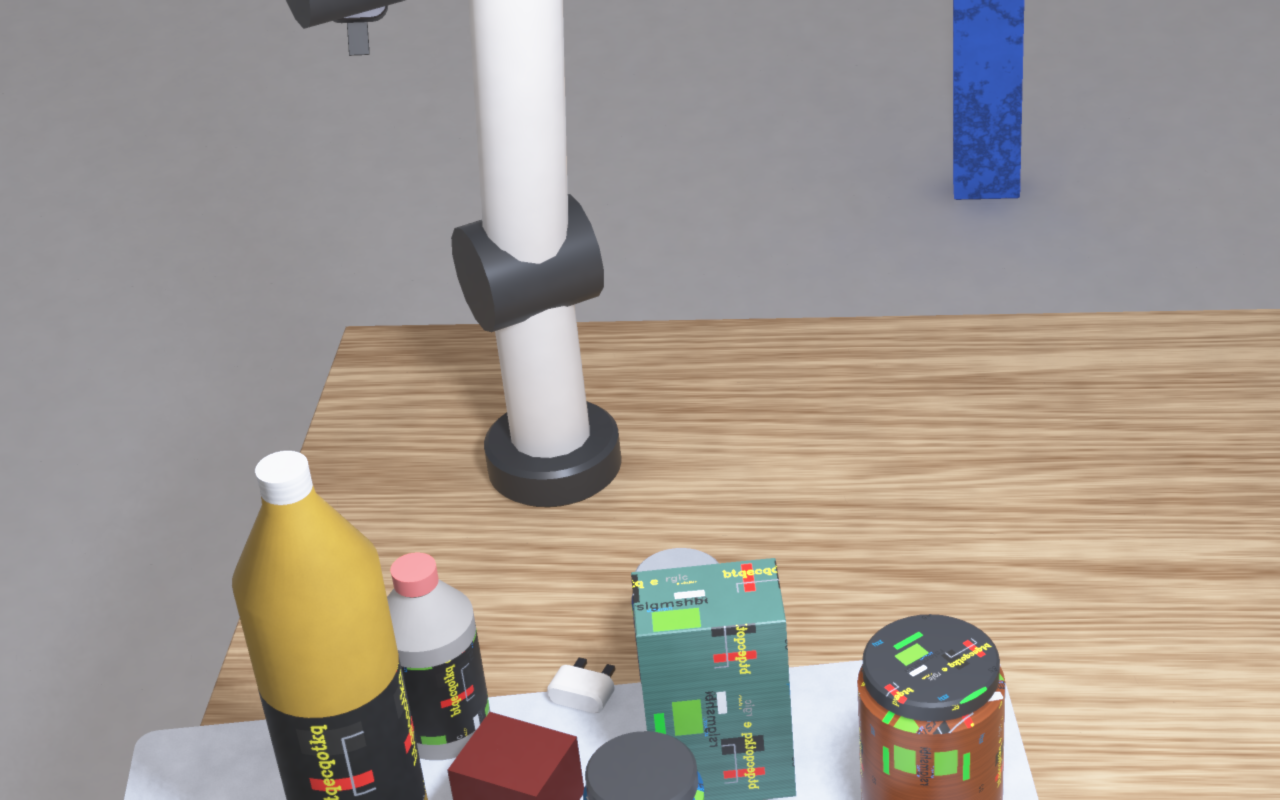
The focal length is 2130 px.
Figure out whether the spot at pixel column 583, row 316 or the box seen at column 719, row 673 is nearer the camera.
That's the box seen at column 719, row 673.
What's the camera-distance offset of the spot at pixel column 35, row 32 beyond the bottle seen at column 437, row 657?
Approximately 309 cm.
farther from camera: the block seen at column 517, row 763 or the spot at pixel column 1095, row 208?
The spot at pixel column 1095, row 208 is further away.
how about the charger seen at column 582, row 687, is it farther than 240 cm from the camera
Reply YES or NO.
NO
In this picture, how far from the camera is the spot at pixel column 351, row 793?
Estimated at 131 cm.
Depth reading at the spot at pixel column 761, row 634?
132 cm or so.
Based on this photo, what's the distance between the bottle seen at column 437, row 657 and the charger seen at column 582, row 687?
Approximately 12 cm.
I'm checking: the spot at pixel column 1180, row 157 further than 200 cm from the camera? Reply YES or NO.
YES
